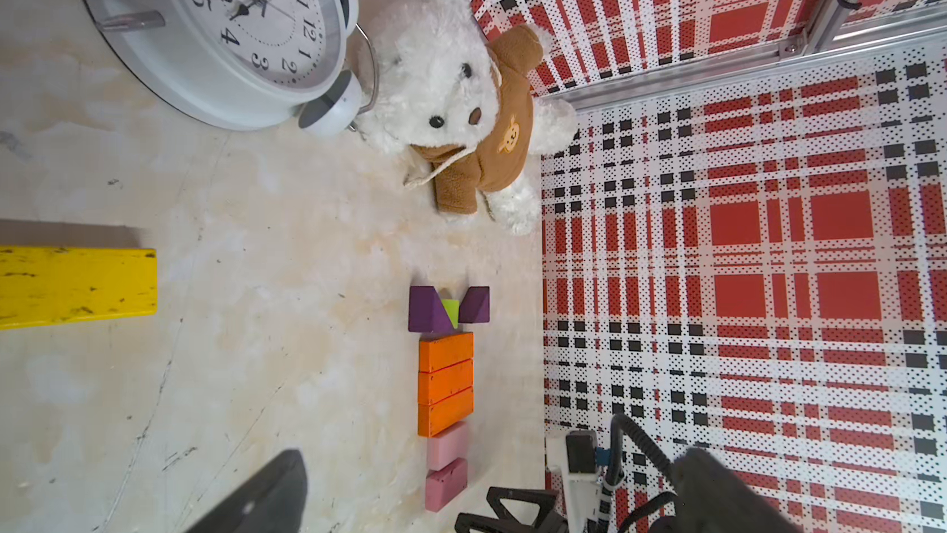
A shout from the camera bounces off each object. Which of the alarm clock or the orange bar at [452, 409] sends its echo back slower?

the orange bar

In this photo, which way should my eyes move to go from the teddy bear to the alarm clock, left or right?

left

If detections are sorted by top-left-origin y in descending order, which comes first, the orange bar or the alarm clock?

the orange bar

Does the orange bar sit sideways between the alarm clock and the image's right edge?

yes

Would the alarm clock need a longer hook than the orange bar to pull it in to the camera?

no

